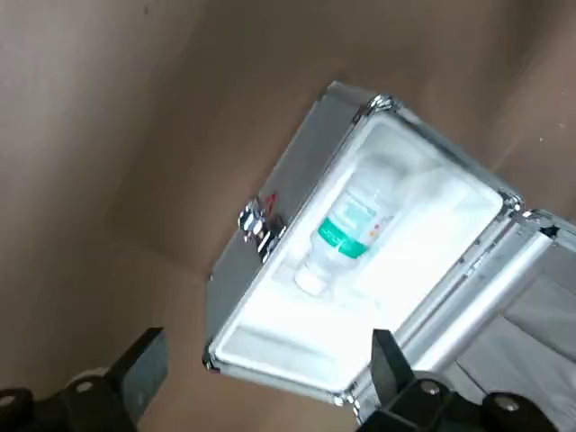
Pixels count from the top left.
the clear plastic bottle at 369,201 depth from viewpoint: 24.3 cm
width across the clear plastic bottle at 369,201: 3.9 cm
